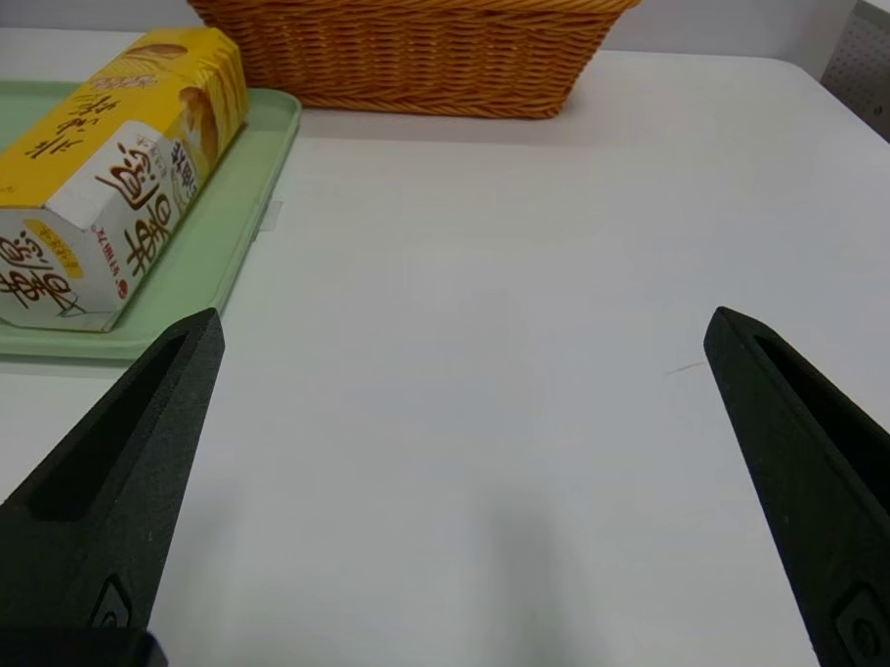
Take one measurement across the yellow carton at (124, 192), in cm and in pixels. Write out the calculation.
True size ≈ 7.4 cm
Edges: (54, 111), (166, 240)
Size in the image = √((166 − 54)² + (240 − 111)²) = 171 px
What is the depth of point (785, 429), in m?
0.091
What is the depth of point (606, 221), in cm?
35.2
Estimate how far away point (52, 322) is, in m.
0.269
